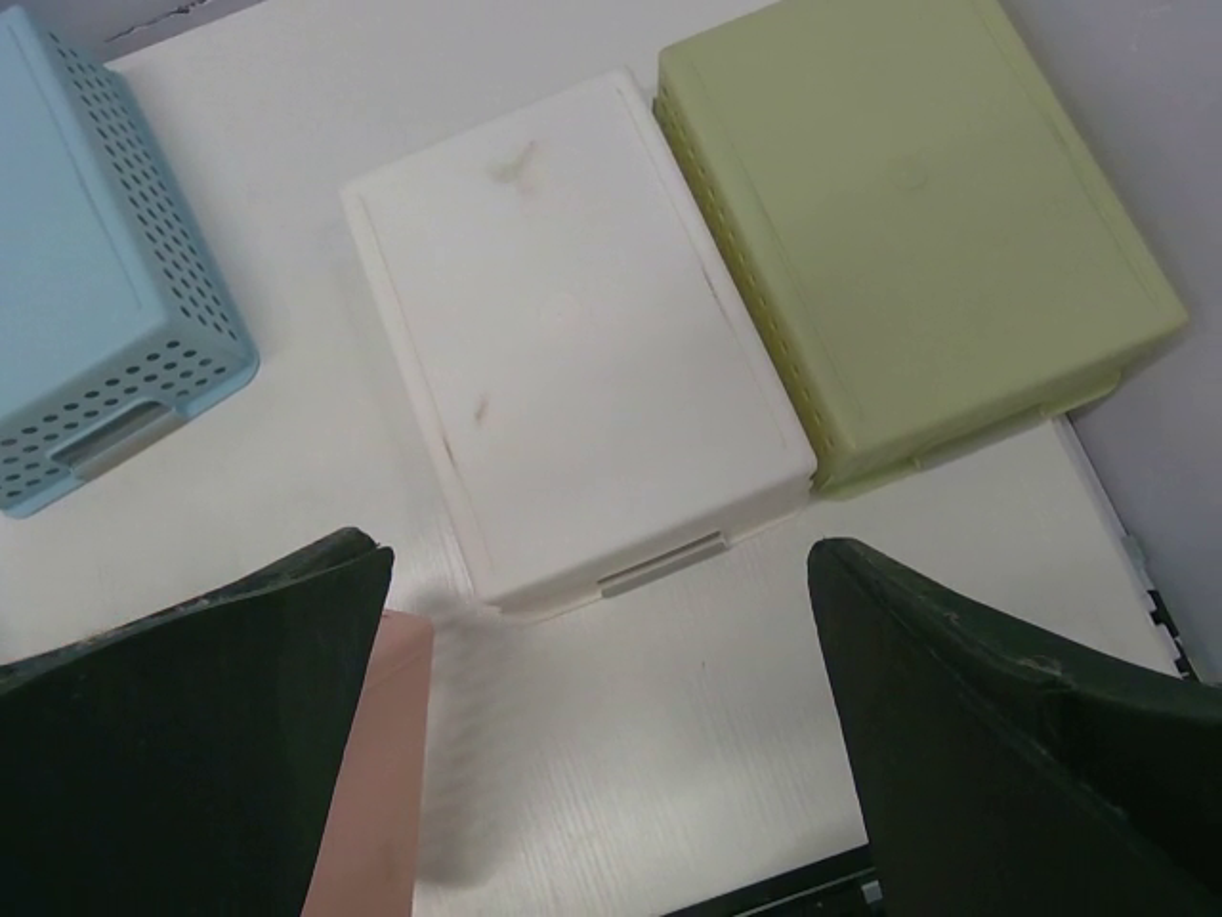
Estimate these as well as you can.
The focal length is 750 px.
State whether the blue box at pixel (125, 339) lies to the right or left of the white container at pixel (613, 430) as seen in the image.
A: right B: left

B

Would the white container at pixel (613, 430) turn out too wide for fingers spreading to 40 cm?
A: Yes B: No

B

